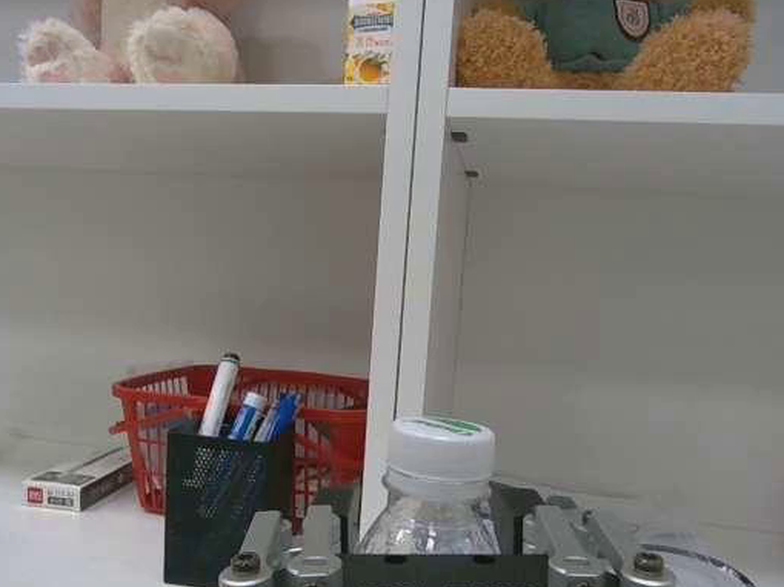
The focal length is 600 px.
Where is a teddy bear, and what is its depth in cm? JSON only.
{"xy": [172, 36], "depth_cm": 43.7}
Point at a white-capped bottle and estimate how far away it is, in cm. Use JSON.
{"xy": [441, 458], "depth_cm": 18.3}
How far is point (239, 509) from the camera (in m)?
0.408
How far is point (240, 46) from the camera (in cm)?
63.8
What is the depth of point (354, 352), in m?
0.647
